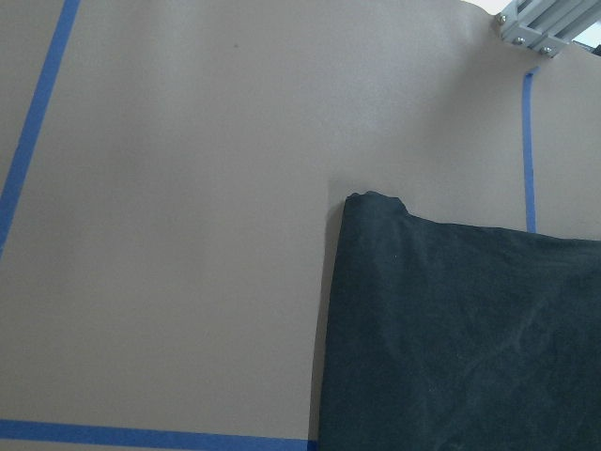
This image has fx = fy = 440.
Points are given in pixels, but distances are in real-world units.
[request] How much distance lies between the spot at <84, 402> and the spot at <236, 420>, point to point?
[reply] 9.0 cm
[request] Does the camera see the spot at <528, 359> from a shorter distance than the spot at <84, 402>? Answer yes or no.
[reply] no
[request] From where this photo was taken, how far away is the spot at <548, 272>?
[reply] 37.1 cm
[request] Find the distance between the spot at <416, 69> and the camera.
[reply] 38.7 cm
[request] Is distance camera to the spot at <232, 69> smaller than 10 cm? Answer yes or no.
[reply] no
